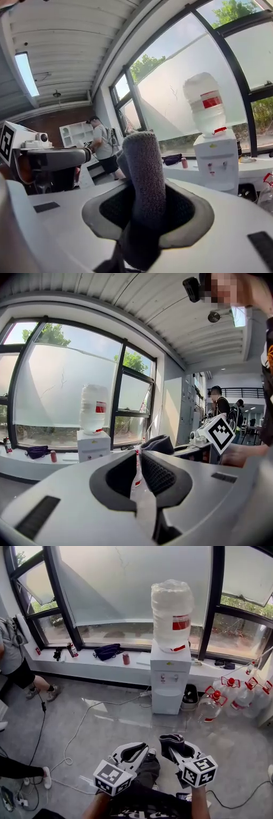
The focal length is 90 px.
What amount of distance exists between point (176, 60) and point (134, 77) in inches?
40.57

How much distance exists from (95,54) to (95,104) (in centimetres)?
179.3

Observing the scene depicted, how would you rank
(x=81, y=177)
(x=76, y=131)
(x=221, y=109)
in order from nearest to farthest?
(x=221, y=109), (x=81, y=177), (x=76, y=131)

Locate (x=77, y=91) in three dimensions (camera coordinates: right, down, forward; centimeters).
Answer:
(-192.7, -142.5, 262.1)

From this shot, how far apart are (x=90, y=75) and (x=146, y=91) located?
1729mm

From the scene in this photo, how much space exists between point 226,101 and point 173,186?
1287 mm

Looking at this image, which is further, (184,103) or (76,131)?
(76,131)

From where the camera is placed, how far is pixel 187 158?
135.1 centimetres

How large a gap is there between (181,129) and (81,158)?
1.478 m

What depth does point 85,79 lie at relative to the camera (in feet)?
7.459

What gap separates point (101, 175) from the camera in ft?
10.607

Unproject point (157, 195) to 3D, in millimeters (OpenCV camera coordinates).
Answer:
(19, 55, 78)

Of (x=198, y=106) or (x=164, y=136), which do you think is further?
(x=164, y=136)

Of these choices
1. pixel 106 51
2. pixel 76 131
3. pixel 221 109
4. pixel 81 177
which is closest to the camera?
pixel 221 109

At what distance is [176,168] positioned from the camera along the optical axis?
124.2cm

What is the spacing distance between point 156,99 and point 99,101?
1946 mm

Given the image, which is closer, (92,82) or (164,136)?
(164,136)

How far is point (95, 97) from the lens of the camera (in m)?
3.008

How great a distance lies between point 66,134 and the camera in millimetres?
2585

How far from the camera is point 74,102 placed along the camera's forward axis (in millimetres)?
2665

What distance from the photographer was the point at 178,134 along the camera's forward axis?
56.73 inches

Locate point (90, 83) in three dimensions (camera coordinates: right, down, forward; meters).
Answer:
(-1.437, -1.600, 2.512)

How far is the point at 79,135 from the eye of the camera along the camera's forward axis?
2825 millimetres
